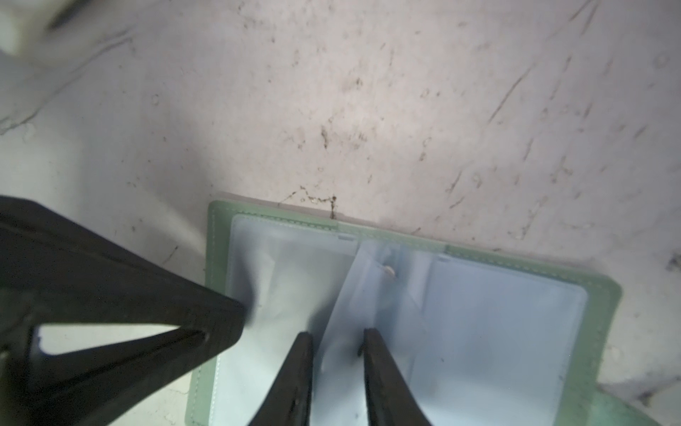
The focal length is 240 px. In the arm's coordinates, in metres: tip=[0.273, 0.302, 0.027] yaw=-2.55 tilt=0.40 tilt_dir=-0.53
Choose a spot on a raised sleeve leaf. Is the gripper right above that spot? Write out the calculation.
Raised sleeve leaf: at (343, 295)
Spot straight below the gripper: (339, 336)
Offset right in the image ≈ 0.001 m
Offset up in the image ≈ 0.016 m
Image right, in the arm's axes = (cos(yaw), sin(yaw)) = (cos(-2.55), sin(-2.55)) = (-0.830, -0.558)
Image up, in the arm's axes = (-sin(yaw), cos(yaw)) = (0.558, -0.830)
Move = offset right · image right + offset up · image up = 0.001 · (-0.830, -0.558) + 0.016 · (0.558, -0.830) = (0.008, -0.014) m
New position = tip + move = (0.273, 0.302) + (0.008, -0.014) = (0.281, 0.288) m
Distance to move = √(0.008² + (-0.014)²) = 0.016 m
Lined up (within 0.02 m)? 0.016 < 0.02, so yes
